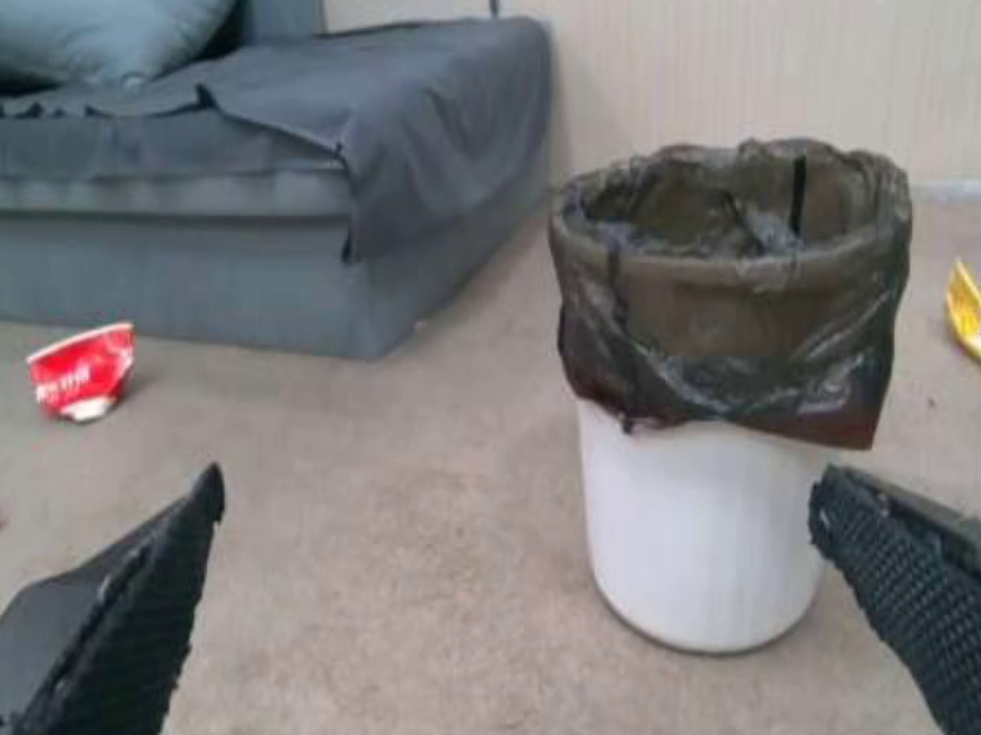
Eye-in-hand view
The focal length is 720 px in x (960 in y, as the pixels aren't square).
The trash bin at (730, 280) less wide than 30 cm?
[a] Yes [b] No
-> a
